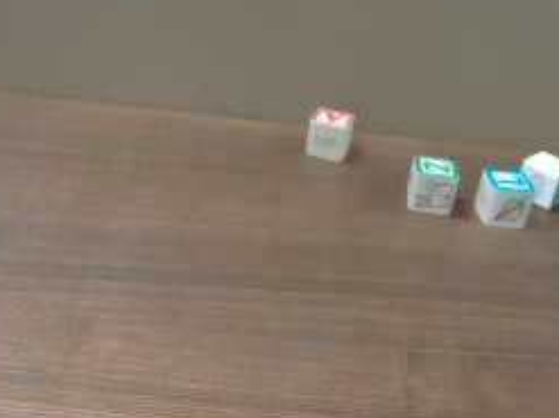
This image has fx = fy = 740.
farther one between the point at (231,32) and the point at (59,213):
point at (231,32)
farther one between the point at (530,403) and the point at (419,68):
point at (419,68)
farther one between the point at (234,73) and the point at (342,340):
point at (234,73)
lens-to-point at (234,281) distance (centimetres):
42.3
